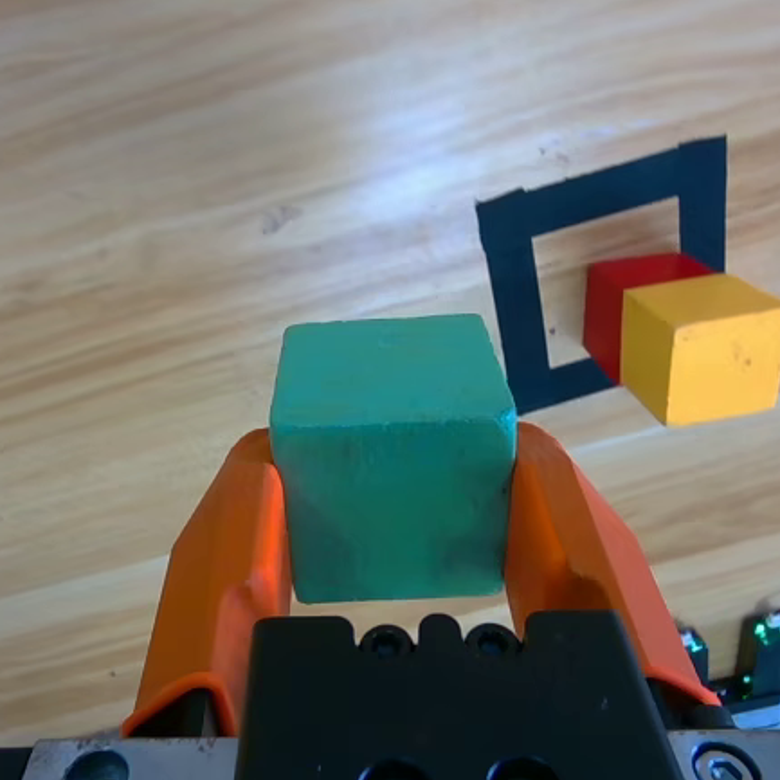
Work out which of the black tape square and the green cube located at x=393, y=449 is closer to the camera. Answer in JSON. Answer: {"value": "green cube"}
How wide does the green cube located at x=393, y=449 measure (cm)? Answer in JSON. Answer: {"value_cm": 4.3}
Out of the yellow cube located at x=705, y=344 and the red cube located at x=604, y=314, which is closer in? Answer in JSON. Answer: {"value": "yellow cube"}
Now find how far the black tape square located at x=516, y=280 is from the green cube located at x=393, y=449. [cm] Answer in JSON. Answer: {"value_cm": 19.8}
